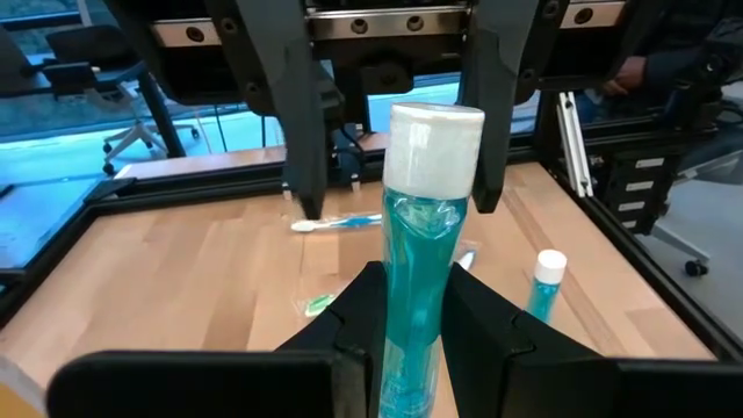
Which way, left or right, should the white cap seen at (550, 266) be dragged across the image to reach the blue mouthwash bottle seen at (434, 143)?

left

What depth direction, closer to the camera or farther from it, takes the white cap seen at (550, 266) to the blue mouthwash bottle seen at (434, 143)?

closer

On screen, must the blue mouthwash bottle seen at (434, 143) move down or up to reach the white cap seen at (550, 266)?

down

Is the white cap seen at (550, 266) narrow enough to fit between fingers with a 1.6 inches opening?

yes

